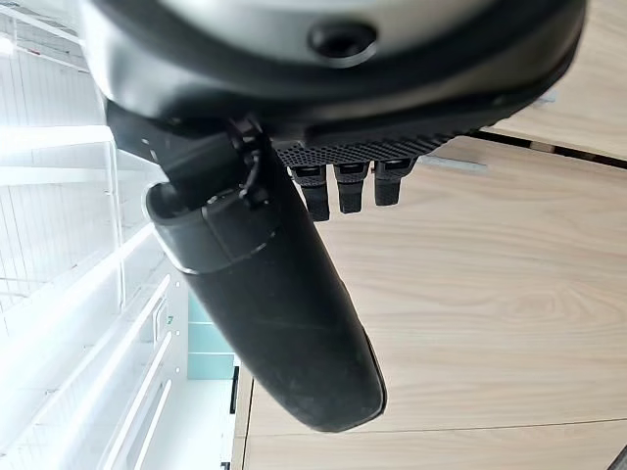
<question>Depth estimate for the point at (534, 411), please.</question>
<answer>19.2 inches</answer>
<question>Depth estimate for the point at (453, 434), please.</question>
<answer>18.7 inches</answer>
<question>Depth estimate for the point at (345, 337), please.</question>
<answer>2.8 inches</answer>
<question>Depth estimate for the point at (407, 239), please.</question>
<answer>14.2 inches</answer>
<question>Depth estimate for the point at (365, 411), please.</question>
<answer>3.1 inches</answer>
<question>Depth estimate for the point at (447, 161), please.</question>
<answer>13.2 inches</answer>
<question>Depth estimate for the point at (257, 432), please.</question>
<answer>16.4 inches</answer>
